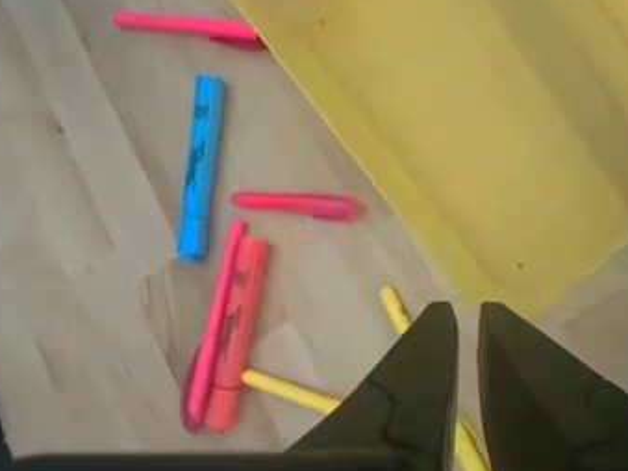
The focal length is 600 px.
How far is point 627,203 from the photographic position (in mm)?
298

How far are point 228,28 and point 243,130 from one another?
0.068 metres

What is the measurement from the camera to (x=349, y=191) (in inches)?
14.52

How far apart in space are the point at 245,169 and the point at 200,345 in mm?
116

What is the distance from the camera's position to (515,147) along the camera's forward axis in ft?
1.070

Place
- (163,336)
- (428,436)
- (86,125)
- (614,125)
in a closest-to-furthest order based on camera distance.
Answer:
(428,436) < (614,125) < (163,336) < (86,125)

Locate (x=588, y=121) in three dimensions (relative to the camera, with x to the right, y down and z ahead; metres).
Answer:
(0.151, -0.063, 0.310)

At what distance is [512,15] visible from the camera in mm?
332

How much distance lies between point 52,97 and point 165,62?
0.334 feet

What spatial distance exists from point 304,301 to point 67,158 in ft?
0.716

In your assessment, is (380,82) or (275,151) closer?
(380,82)

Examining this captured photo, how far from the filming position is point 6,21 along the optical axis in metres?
0.507

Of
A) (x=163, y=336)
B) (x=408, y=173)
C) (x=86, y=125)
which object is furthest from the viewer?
(x=86, y=125)

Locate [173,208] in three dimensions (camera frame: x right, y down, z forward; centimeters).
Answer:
(-9.2, -1.8, 42.5)

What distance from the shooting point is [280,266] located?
38.6 centimetres

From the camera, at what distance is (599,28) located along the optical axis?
31.0cm

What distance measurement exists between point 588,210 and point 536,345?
25.6cm

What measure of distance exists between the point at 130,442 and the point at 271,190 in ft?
0.640

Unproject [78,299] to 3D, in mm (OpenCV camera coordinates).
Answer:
(-163, 45, 455)

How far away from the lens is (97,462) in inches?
1.47

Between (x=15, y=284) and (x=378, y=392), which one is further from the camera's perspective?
(x=15, y=284)

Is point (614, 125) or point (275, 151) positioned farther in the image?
point (275, 151)

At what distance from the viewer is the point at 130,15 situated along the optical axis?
0.447 meters
